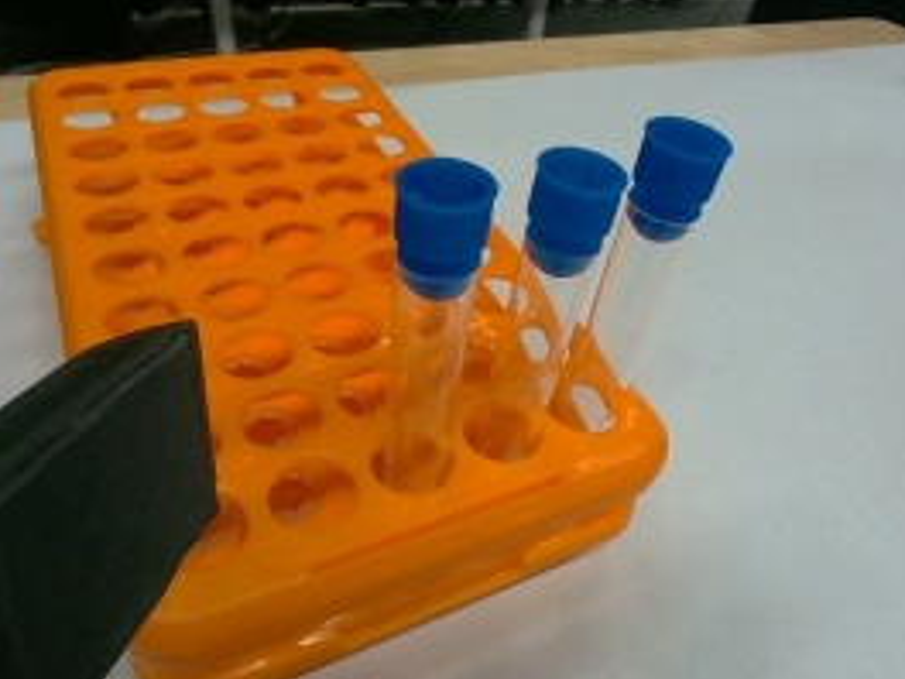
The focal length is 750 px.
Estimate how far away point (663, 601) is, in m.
0.20
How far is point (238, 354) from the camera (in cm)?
18.6
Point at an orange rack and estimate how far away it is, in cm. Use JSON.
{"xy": [217, 159], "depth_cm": 24.9}
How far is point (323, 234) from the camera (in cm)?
22.5
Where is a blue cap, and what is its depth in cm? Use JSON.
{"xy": [447, 186], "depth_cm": 11.9}
